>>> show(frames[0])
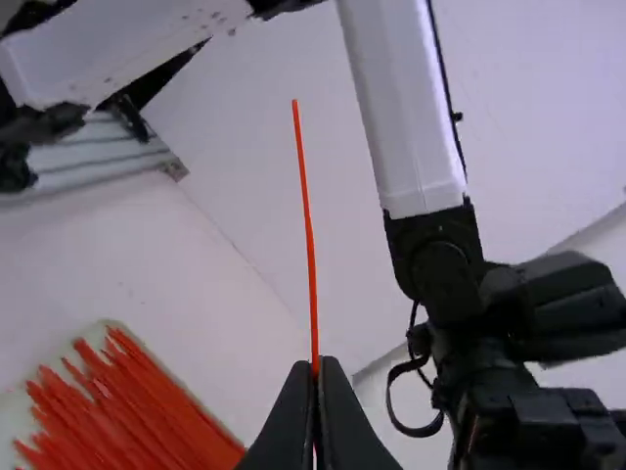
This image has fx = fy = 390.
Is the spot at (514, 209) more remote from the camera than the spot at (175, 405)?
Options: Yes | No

Yes

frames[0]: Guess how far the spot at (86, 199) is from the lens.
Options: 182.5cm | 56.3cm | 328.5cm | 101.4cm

56.3cm

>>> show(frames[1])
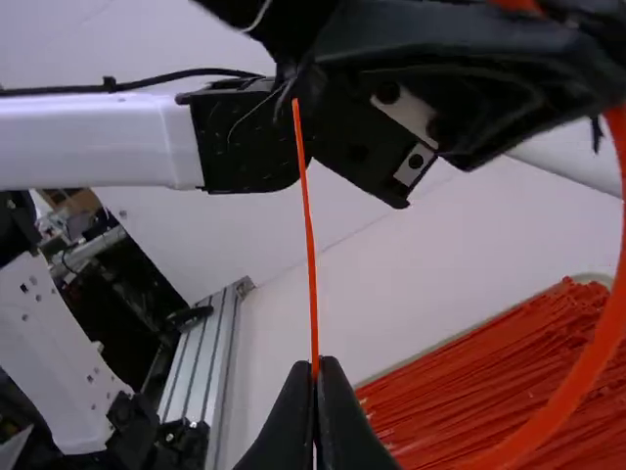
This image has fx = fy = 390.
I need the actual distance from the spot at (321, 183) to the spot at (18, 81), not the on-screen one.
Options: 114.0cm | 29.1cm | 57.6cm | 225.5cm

57.6cm

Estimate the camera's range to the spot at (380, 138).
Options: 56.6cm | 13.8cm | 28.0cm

13.8cm

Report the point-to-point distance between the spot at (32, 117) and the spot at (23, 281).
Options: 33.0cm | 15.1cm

15.1cm

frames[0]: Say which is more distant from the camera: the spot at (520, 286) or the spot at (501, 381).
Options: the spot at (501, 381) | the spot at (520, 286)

the spot at (520, 286)

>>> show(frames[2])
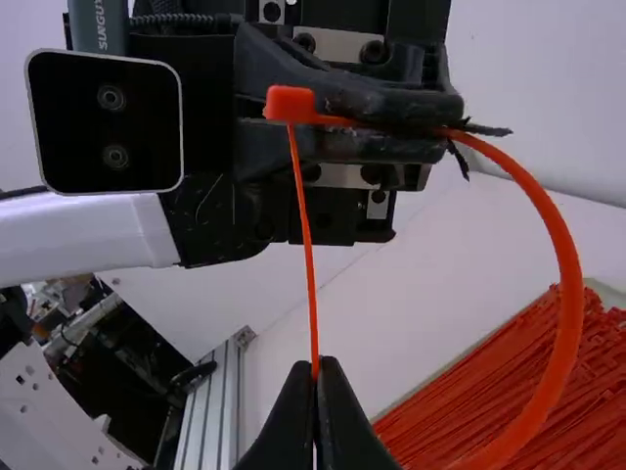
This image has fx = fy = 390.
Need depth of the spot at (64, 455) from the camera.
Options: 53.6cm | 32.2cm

32.2cm

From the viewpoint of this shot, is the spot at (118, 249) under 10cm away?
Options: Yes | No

No

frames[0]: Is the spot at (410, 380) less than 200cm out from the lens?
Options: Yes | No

Yes

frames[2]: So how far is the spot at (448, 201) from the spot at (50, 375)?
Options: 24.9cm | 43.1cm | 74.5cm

74.5cm

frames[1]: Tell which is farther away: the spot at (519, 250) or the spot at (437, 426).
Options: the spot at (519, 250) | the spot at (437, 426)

the spot at (519, 250)

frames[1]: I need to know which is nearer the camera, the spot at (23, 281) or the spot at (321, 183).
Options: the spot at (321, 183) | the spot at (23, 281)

the spot at (23, 281)

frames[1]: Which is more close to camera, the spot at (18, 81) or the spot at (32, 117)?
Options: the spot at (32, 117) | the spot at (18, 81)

the spot at (32, 117)

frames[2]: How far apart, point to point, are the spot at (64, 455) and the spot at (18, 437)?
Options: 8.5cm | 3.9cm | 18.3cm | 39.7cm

3.9cm

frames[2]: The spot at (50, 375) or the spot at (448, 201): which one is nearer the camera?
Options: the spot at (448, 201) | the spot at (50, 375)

the spot at (50, 375)

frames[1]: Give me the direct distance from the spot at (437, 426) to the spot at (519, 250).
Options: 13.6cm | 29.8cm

29.8cm

